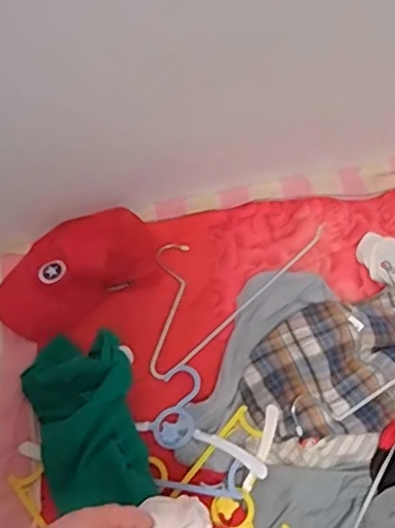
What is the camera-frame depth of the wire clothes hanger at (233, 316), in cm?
96.6
